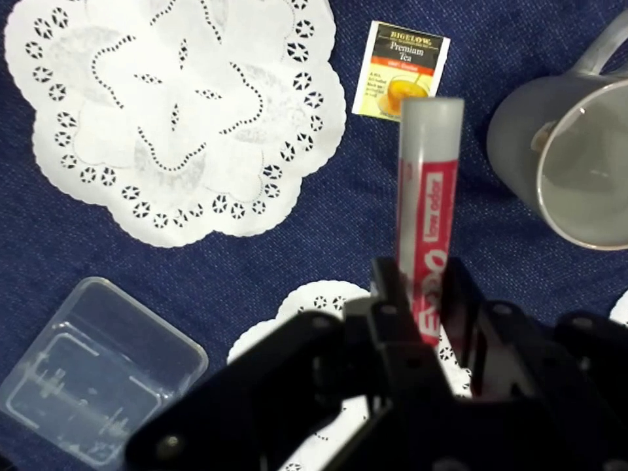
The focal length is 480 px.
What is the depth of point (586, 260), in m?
0.399
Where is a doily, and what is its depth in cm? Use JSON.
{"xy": [181, 90], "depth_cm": 34.8}
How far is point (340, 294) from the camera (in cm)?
40.1
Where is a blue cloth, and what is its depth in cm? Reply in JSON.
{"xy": [6, 243], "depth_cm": 39.4}
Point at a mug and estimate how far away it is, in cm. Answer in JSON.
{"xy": [605, 139], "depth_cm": 30.1}
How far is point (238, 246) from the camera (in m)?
0.387
